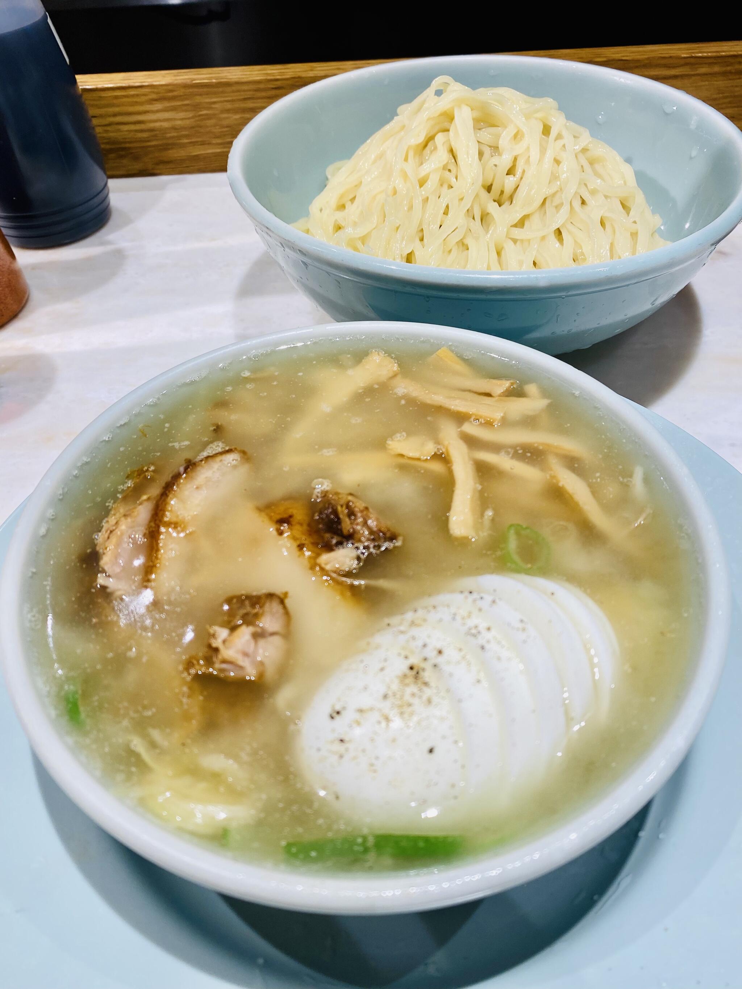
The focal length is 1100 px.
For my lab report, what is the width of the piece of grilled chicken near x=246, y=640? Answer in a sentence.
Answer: That'd be about 2.3 cm.
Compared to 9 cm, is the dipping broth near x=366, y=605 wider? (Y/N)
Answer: Y.
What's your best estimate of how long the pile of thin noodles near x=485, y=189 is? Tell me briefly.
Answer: Looks like 13.4 cm.
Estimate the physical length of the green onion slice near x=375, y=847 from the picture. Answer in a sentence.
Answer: I make the green onion slice near x=375, y=847 about 4.1 cm.
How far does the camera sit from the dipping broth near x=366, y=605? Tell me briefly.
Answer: About 29.6 cm.
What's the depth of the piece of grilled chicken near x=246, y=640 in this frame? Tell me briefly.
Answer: 28.2 cm.
